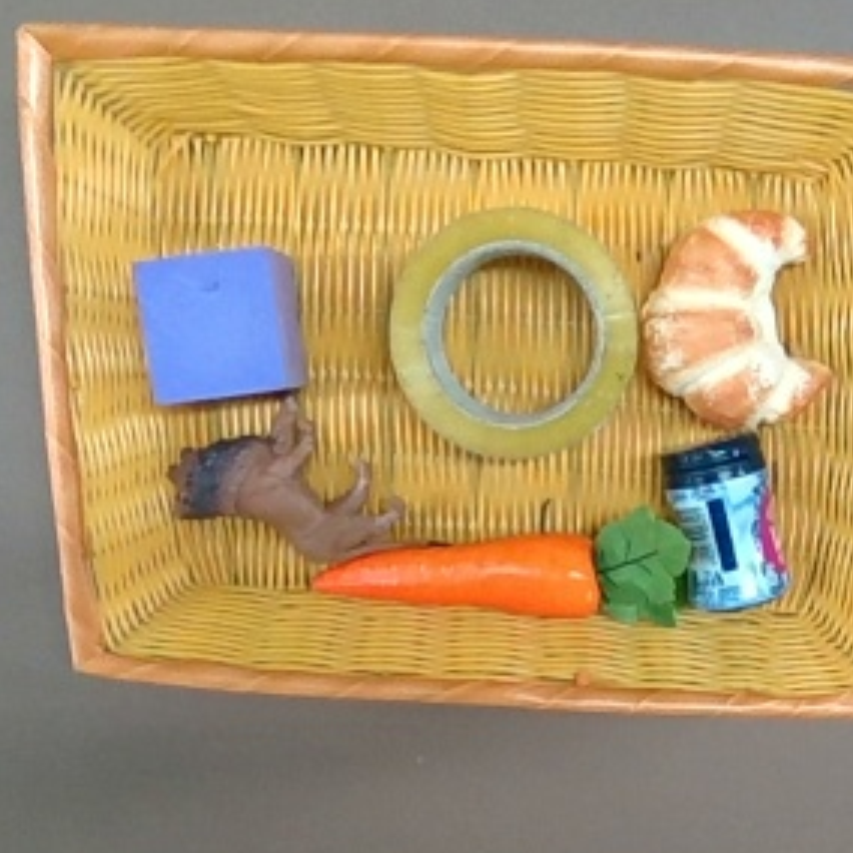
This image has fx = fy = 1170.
> Thinking about their actual sizes, which is smaller, the yellow wicker basket at (328,148) or the tape at (494,235)?
The tape.
> Can you tell me if the brown toy animal at (241,476) is right or left of the orange carrot at (542,575) in this shot?
Left.
> Which side of the image would the tape at (494,235) move toward on its way to the yellow wicker basket at (328,148), the left or the right?
Left.
> In image coordinates, must the yellow wicker basket at (328,148) move up or down to reach the brown toy animal at (241,476)?
Down.
> The yellow wicker basket at (328,148) remains still. In the picture, must the blue-purple foam block at (214,310) travel down or up to get to it?
Up.
> Would the robot find the blue-purple foam block at (214,310) too wide for its fingers, which open to 3 cm?
Yes.
